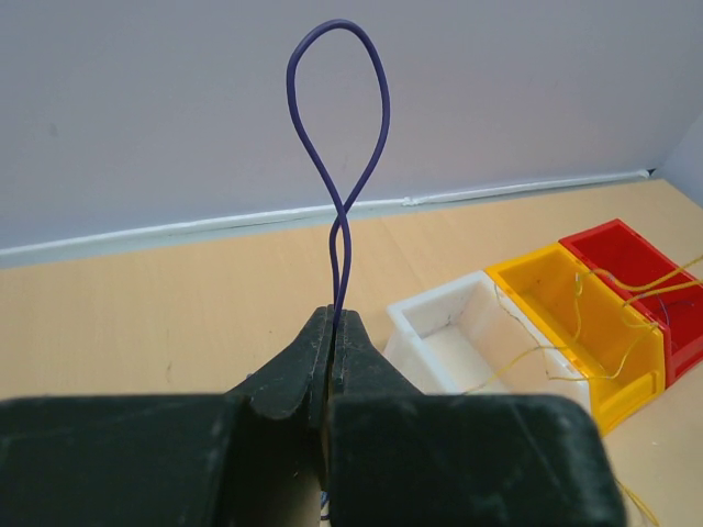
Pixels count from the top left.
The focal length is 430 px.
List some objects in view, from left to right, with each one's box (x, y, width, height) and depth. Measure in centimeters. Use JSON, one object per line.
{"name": "white plastic bin", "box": [383, 271, 207, 142], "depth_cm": 46.5}
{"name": "yellow plastic bin", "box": [487, 244, 178, 190], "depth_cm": 45.2}
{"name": "red plastic bin", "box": [560, 220, 143, 168], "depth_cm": 54.0}

